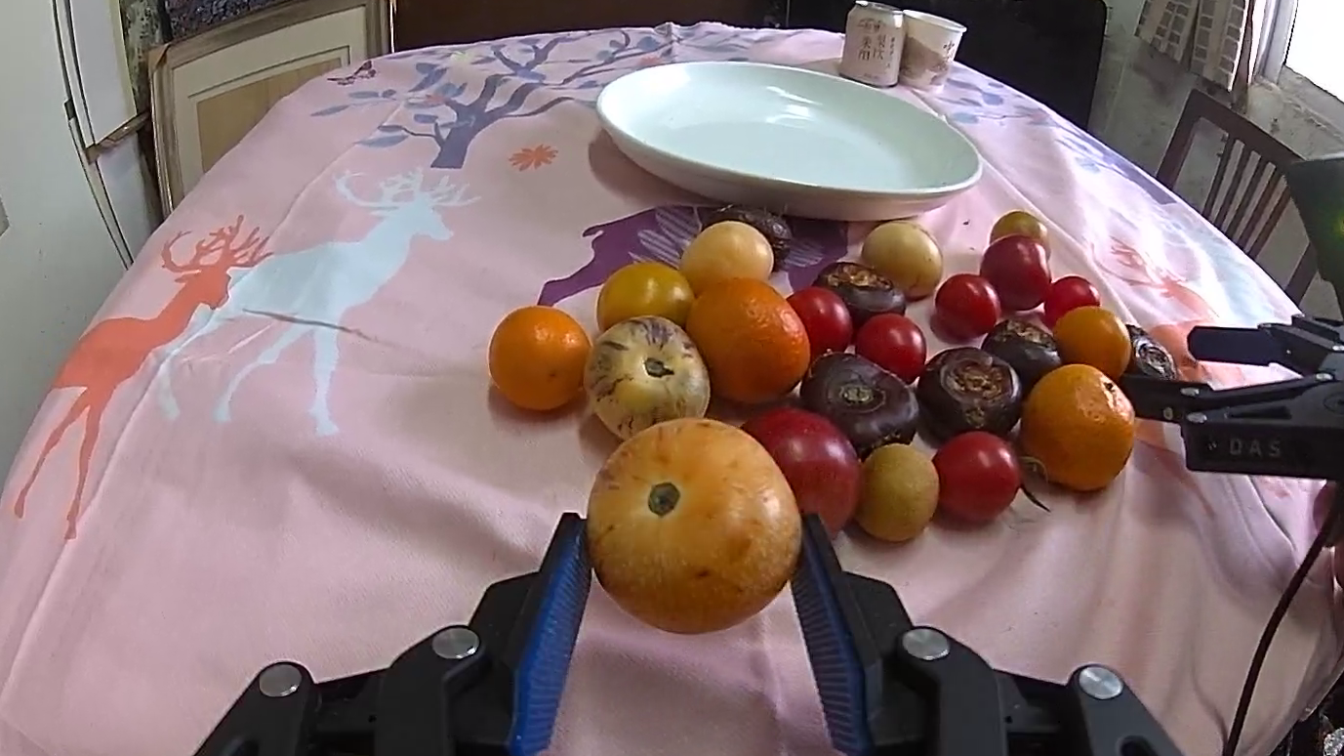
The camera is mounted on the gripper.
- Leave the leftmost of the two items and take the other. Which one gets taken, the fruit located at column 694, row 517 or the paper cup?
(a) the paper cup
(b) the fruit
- a
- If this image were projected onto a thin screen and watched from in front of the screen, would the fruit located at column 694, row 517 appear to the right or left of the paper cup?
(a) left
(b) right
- a
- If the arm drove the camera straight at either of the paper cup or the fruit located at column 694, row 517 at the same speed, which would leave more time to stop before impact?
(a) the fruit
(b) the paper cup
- b
